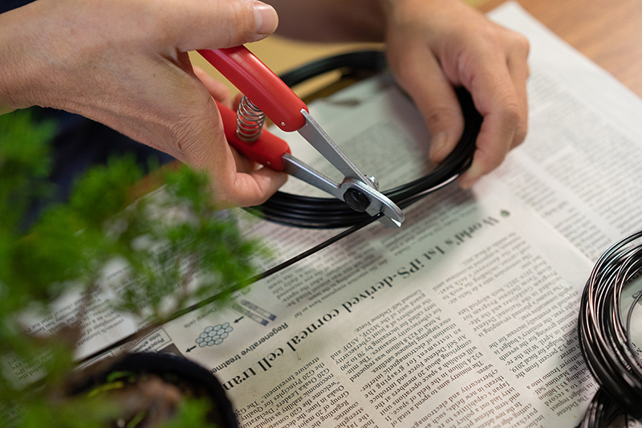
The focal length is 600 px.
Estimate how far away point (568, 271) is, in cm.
43.3
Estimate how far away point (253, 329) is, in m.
0.42
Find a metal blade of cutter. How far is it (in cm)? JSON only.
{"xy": [351, 175], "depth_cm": 41.6}
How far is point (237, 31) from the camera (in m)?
0.35
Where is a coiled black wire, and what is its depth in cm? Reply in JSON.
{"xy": [397, 195], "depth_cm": 44.1}
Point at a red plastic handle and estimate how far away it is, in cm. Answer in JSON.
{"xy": [259, 85], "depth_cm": 36.6}
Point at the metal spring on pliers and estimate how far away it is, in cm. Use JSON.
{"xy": [249, 120], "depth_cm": 40.8}
